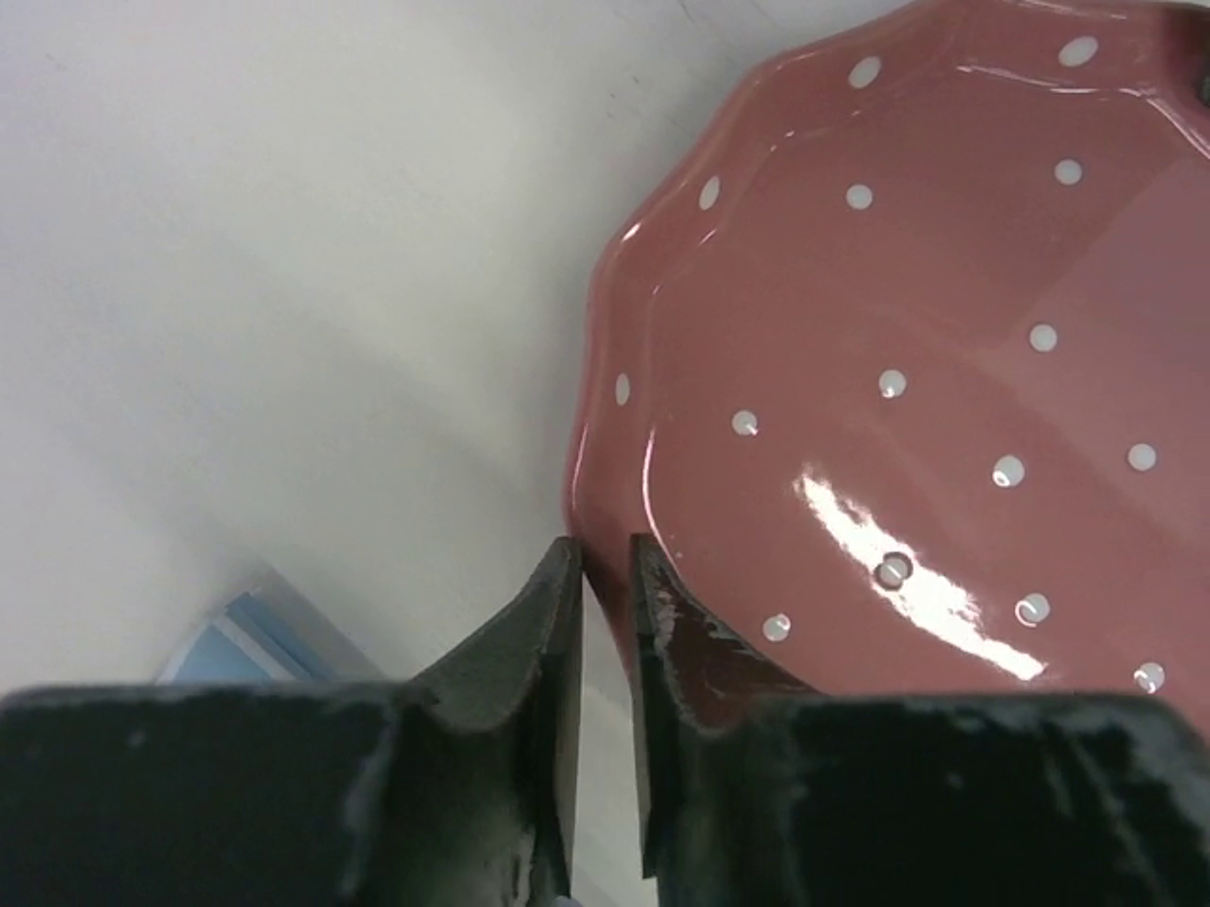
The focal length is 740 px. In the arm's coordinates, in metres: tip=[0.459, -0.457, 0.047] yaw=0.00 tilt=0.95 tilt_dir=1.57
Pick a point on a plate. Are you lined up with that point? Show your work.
Plate: at (906, 342)
Where the gripper would land if lowered straight down: (604, 546)
Gap right in the image: about 0.067 m
Gap up in the image: about 0.043 m
Image right, in the arm's axes = (cos(yaw), sin(yaw)) = (cos(0.00), sin(0.00)) = (1.000, 0.000)
Image up, in the arm's axes = (-sin(yaw), cos(yaw)) = (0.000, 1.000)
Move = gap right * image right + gap up * image up = 0.067 * (1.000, 0.000) + 0.043 * (0.000, 1.000) = (0.067, 0.043) m
Goal = tip + move = (0.459, -0.457) + (0.067, 0.043) = (0.526, -0.414) m
Length of the move = sqrt(0.067^2 + 0.043^2) = 0.080 m
Lined up (within 0.02 m)? 0.080 >= 0.02, so no
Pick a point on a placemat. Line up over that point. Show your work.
Placemat: at (248, 633)
Where the gripper would land if lowered straight down: (604, 546)
Gap right in the image: about -0.075 m
Gap up in the image: about -0.018 m
Image right, in the arm's axes = (cos(yaw), sin(yaw)) = (cos(0.00), sin(0.00)) = (1.000, 0.000)
Image up, in the arm's axes = (-sin(yaw), cos(yaw)) = (0.000, 1.000)
Move = gap right * image right + gap up * image up = -0.075 * (1.000, 0.000) + (-0.018) * (0.000, 1.000) = (-0.075, -0.018) m
Goal = tip + move = (0.459, -0.457) + (-0.075, -0.018) = (0.384, -0.475) m
Length of the move = sqrt((-0.075)^2 + (-0.018)^2) = 0.077 m
Lined up before moving (within 0.02 m)? 0.077 >= 0.02, so no
